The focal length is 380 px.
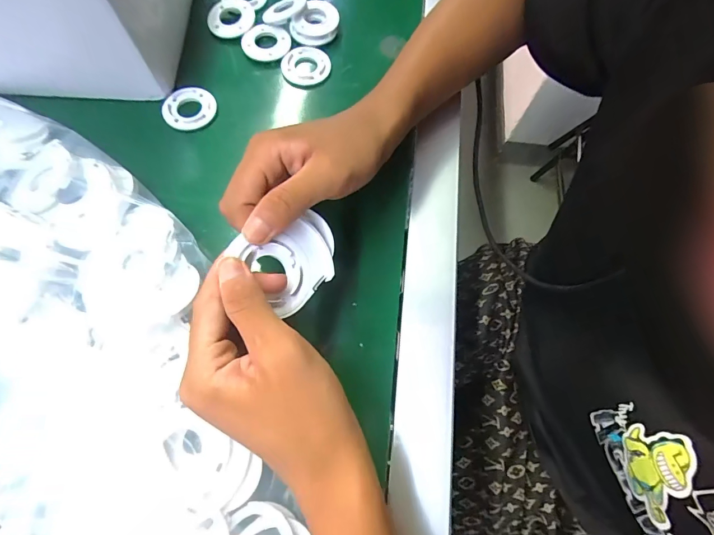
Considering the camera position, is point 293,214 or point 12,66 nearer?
point 293,214

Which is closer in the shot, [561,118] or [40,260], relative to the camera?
[40,260]

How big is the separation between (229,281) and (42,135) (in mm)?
223

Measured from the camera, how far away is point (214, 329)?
0.189 m

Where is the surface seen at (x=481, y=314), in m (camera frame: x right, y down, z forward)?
(0.134, 0.050, 0.404)

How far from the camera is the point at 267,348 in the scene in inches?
6.89

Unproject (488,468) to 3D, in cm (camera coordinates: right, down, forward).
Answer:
(14.1, 21.6, 40.7)

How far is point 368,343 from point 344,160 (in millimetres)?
129

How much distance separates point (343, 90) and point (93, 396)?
296mm

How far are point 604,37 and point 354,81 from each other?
19.1cm

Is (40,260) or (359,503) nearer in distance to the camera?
(359,503)

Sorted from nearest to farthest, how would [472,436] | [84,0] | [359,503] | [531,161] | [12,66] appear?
1. [359,503]
2. [84,0]
3. [12,66]
4. [472,436]
5. [531,161]

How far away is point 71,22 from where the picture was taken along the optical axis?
253mm

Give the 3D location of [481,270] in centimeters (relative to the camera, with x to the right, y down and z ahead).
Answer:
(14.6, 0.3, 44.1)

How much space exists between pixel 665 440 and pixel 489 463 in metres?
0.244

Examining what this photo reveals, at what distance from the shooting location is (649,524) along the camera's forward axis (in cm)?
20.6

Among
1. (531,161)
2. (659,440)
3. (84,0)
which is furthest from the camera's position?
(531,161)

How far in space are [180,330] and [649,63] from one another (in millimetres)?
380

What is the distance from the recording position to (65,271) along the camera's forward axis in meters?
0.251

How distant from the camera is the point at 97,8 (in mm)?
241

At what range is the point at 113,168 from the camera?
27.8cm

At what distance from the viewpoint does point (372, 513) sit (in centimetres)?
17.8

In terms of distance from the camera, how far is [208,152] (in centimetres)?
38.5
